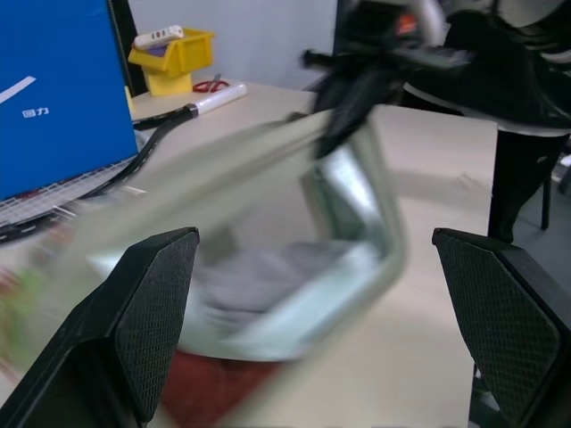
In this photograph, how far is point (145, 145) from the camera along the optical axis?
1.855 ft

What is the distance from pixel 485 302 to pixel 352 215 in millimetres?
168

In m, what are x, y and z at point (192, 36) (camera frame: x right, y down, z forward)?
(-0.216, -0.415, 0.804)

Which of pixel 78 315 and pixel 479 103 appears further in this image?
pixel 479 103

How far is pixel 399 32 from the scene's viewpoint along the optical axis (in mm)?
207

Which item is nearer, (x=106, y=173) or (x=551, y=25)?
(x=551, y=25)

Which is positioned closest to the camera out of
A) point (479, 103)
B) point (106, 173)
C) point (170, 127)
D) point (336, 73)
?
point (336, 73)

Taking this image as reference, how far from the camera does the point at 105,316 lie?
6.0 centimetres

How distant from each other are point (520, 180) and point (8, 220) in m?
1.05

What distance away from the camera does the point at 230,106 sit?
77.6cm

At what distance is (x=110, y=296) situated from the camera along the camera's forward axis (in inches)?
2.54

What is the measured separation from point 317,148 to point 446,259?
0.13m

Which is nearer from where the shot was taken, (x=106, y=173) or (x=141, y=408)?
(x=141, y=408)

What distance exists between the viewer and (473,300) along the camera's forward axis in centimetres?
8.1

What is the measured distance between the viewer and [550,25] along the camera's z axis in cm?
27.1

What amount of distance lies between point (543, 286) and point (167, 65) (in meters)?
0.85

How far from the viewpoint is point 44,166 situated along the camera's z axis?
1.558 ft

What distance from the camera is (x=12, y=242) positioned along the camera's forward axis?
1.361 feet

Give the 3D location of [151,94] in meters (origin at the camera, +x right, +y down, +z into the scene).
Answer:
(-0.322, -0.289, 0.834)

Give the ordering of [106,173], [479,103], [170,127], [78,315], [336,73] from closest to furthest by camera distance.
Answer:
1. [78,315]
2. [336,73]
3. [106,173]
4. [170,127]
5. [479,103]

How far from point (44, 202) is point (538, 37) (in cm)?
57.7

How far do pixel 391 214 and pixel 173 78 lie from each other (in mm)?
726

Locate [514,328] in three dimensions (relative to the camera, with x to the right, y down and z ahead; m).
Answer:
(0.044, 0.022, 0.067)
